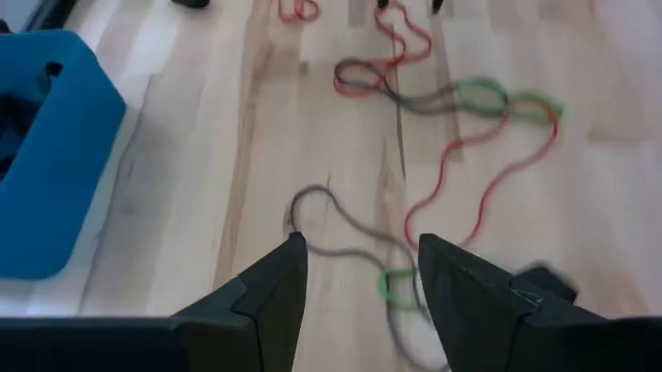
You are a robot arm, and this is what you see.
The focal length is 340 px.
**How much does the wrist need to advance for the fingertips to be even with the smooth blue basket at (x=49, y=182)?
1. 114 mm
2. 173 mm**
1. 114 mm

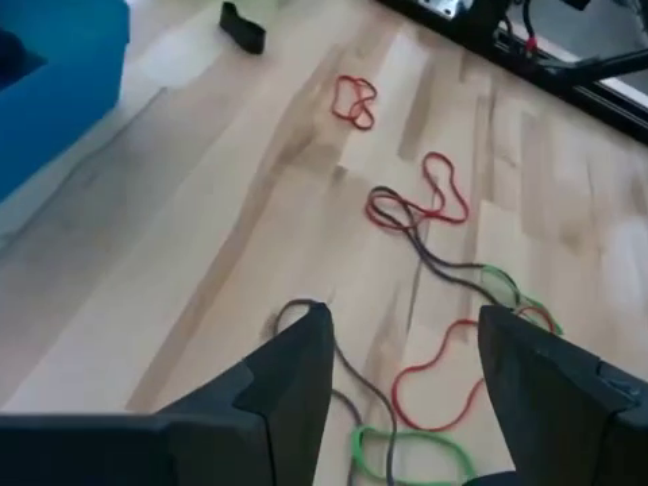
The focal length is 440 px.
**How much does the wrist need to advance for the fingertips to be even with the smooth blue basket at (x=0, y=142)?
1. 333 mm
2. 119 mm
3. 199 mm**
2. 119 mm

